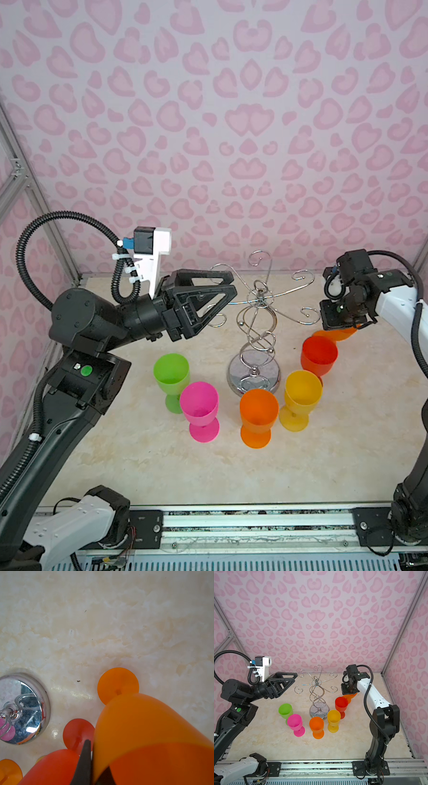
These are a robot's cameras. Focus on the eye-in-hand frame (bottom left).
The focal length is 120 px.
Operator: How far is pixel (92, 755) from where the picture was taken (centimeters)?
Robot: 8.9 cm
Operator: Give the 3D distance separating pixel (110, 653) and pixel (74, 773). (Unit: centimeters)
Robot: 20.5 cm
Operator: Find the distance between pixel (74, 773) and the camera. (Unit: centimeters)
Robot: 6.2 cm
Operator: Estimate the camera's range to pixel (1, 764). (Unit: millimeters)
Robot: 254 mm
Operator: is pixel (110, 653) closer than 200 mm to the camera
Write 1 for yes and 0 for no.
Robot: 0
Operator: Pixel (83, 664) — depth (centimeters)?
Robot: 24.3 cm
